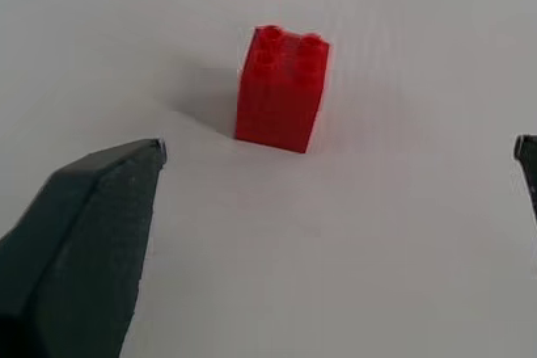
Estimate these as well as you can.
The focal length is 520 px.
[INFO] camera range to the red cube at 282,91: 19.5 cm.
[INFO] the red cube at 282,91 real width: 3.1 cm.
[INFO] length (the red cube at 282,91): 4.7 cm.
